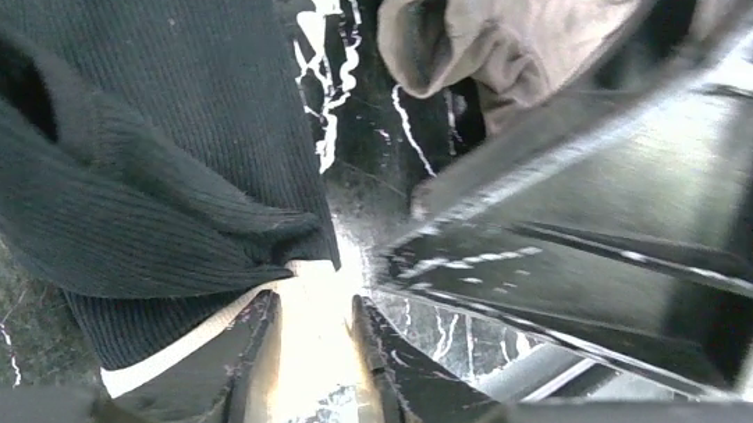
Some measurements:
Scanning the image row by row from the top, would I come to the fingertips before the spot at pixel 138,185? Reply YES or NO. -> NO.
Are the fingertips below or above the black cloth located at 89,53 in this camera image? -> The fingertips appear below the black cloth located at 89,53 in the camera image.
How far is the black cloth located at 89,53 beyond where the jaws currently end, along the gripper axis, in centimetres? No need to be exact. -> The black cloth located at 89,53 is 3 centimetres ahead.
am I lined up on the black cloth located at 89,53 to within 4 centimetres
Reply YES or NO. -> NO
